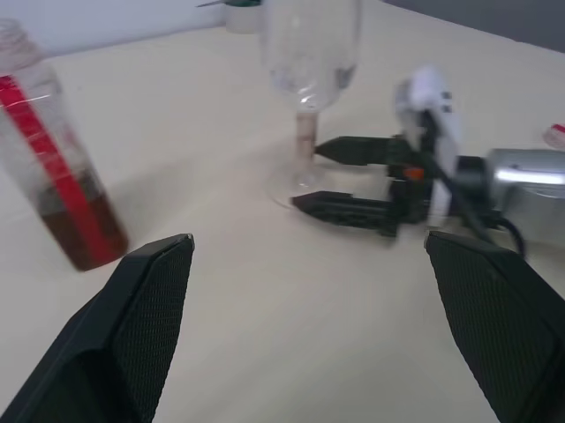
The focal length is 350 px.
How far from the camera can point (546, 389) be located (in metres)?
0.060

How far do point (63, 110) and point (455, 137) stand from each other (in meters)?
0.235

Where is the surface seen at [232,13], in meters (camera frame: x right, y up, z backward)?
(-0.087, 0.353, -0.610)

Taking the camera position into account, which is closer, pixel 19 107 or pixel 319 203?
pixel 19 107

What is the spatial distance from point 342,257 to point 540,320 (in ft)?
0.659

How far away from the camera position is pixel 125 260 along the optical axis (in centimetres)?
7.6

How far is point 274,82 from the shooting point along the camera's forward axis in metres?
0.242

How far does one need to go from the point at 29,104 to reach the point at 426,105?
219 mm

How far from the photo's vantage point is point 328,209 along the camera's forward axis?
0.257 m

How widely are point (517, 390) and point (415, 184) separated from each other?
18.8cm

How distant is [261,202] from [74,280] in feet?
0.500

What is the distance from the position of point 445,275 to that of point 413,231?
196mm

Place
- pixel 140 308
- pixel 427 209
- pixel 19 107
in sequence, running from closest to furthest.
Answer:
1. pixel 140 308
2. pixel 19 107
3. pixel 427 209

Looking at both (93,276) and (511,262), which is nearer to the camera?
(511,262)

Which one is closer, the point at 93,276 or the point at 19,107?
the point at 19,107

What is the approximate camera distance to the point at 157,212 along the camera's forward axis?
0.959 feet

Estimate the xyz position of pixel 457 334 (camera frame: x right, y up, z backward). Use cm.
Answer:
(4.3, -3.0, -8.6)

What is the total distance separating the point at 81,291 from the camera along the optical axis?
24.1cm

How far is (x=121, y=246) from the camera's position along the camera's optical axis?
0.259 meters

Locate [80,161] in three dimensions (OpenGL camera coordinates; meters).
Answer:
(-0.124, 0.032, -0.214)

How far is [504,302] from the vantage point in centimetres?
6.9

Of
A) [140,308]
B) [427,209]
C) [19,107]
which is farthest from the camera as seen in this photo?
[427,209]

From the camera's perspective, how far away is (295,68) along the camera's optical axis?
0.227 metres
